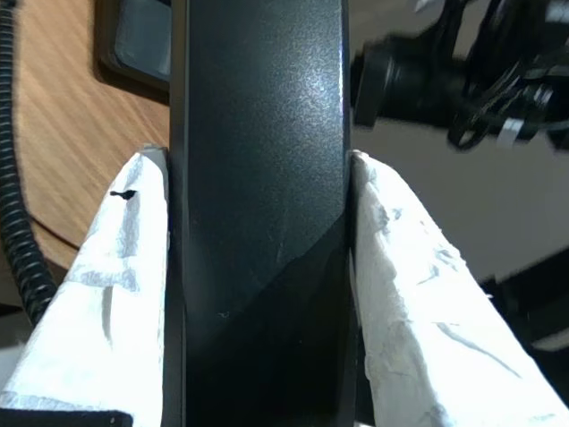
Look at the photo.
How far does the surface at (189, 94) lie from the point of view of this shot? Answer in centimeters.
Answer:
9.8cm.
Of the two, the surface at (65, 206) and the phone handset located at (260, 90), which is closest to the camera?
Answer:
The phone handset located at (260, 90).
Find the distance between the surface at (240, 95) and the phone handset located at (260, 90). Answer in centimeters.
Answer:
0.4cm.
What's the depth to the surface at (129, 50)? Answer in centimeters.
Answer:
40.9cm.
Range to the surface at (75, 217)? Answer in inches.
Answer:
15.2in.
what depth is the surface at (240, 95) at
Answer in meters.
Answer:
0.100m.
